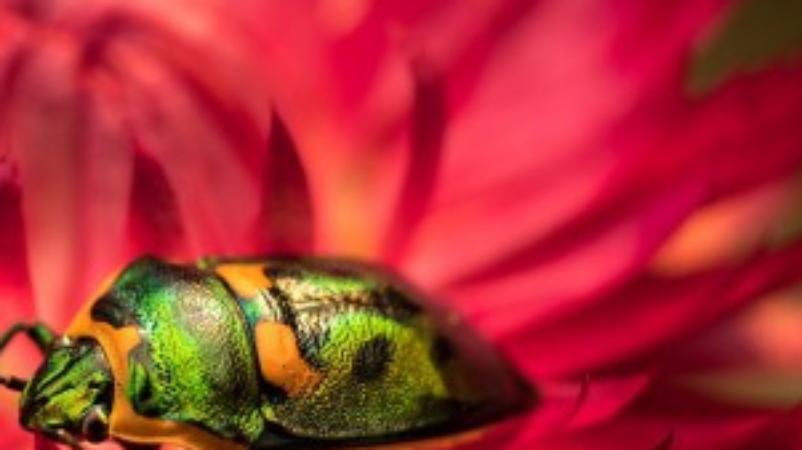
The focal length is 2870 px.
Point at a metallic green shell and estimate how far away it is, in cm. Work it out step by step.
Location: (337, 344)
Edges: (91, 312), (528, 392)
Size in pixels = sqrt((528 - 91)**2 + (392 - 312)**2) = 444 px
Actual size ~ 1.1 cm
Distance = focal length * actual size / size in pixels = 2870 * 1.1 / 444 = 7.1 cm
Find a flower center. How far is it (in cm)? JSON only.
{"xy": [33, 131], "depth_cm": 7.5}
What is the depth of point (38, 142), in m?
0.075
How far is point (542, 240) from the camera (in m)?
0.077
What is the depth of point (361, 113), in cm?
8.1
